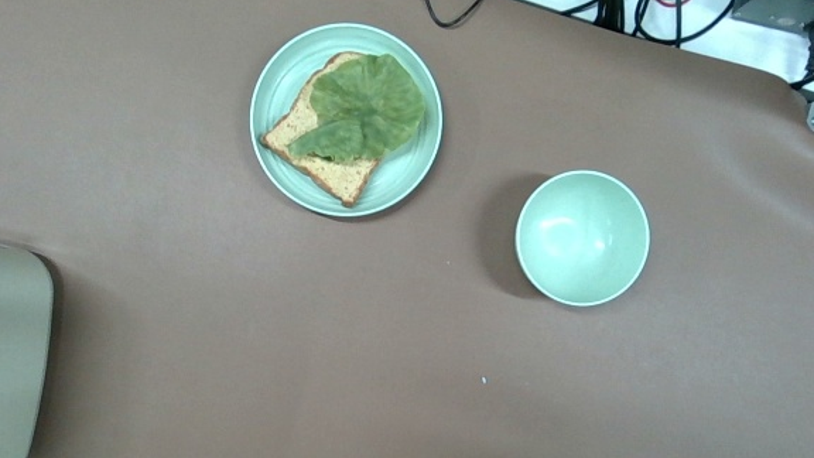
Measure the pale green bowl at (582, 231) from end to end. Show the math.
True size ≈ 13.2 cm
Opposite edges: (535, 285), (629, 191)
Size in pixels = √((629 − 535)² + (285 − 191)²) = 133 px
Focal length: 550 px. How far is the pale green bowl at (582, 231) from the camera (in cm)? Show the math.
Distance from the camera = focal length × true size ÷ size in pixels = 550 × 13.2 ÷ 133 = 54.6 cm
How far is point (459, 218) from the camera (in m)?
0.59
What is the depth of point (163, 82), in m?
0.58
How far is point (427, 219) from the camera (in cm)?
59.5
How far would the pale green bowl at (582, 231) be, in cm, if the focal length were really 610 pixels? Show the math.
Distance from the camera = focal length × true size ÷ size in pixels = 610 × 13.2 ÷ 133 = 60.5 cm
